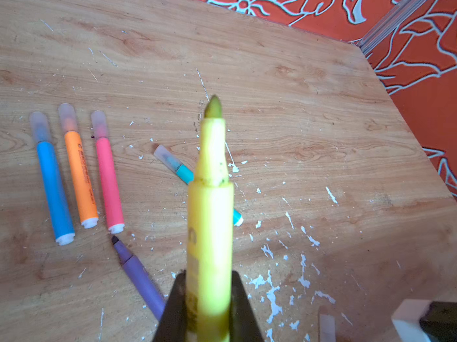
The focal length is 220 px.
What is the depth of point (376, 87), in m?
0.59
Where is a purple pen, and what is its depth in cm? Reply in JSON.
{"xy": [130, 263], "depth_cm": 20.6}
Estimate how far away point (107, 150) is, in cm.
24.4
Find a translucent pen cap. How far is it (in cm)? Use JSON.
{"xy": [65, 109], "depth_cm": 25.1}
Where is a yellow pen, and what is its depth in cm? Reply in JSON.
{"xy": [211, 192], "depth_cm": 6.6}
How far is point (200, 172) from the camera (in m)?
0.07
